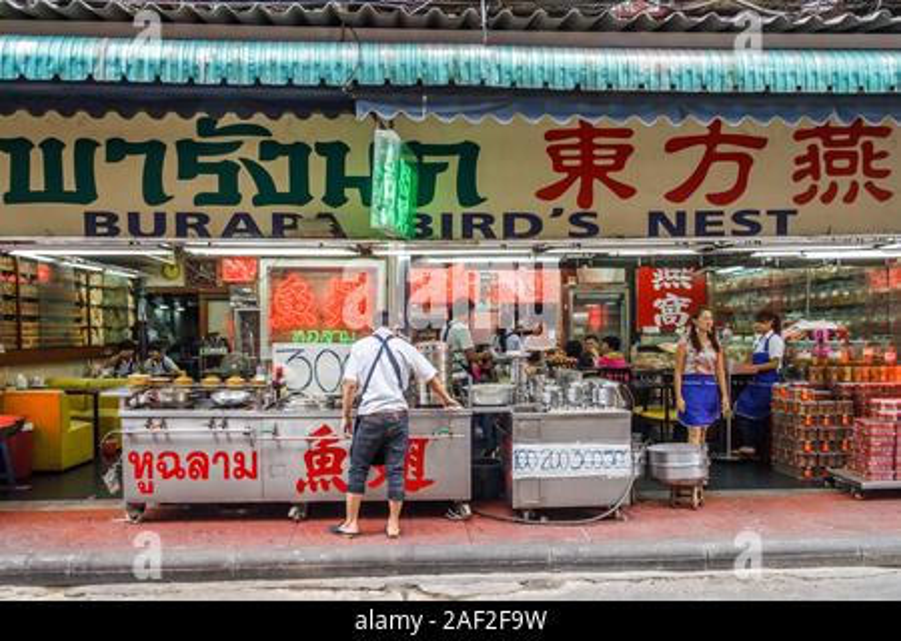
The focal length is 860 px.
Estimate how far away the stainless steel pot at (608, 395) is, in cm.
805.9
